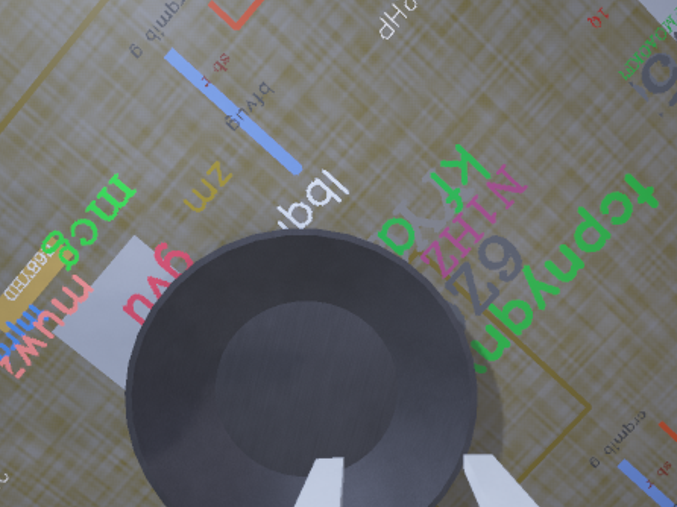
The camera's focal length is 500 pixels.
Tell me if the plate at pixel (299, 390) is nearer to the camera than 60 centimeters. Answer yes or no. Yes
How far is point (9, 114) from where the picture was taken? 25.0 centimeters
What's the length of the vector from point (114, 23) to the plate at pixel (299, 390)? 19.5 centimeters
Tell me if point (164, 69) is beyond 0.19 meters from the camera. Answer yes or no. Yes
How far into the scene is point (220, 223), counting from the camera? 25.2 centimeters
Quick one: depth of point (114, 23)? 24.8 centimeters
